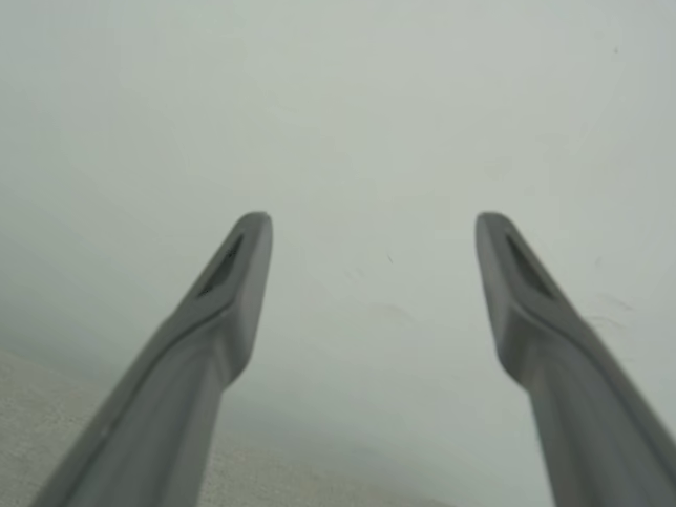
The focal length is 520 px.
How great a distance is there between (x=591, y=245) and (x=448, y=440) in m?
0.27

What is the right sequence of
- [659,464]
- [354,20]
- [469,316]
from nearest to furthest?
[659,464] → [354,20] → [469,316]

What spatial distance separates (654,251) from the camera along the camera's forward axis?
499mm

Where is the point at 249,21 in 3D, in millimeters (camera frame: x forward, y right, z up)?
(456, -82, 212)

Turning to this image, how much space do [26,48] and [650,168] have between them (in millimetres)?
607

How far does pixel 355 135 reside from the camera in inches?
19.03

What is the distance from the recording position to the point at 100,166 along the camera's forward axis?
0.52 m

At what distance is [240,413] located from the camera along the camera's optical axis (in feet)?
1.98

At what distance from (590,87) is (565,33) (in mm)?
56

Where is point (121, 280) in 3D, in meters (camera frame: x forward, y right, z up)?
(0.559, -0.228, -0.027)

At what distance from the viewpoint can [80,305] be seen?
22.63 inches

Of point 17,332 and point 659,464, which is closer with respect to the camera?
point 659,464

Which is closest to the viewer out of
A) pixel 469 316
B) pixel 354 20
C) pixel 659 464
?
pixel 659 464

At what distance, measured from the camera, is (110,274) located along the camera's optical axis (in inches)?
21.96

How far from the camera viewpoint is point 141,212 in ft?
1.74

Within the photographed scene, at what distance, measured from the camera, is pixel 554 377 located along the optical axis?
77mm

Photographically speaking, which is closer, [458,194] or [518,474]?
[458,194]

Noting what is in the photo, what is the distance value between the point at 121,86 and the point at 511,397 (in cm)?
51.4

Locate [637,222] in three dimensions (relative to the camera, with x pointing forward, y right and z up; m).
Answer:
(0.490, 0.295, 0.031)

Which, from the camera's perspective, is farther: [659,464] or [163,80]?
[163,80]

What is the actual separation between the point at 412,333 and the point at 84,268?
1.155ft

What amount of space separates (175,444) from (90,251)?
21.22 inches

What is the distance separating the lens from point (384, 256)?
525 mm
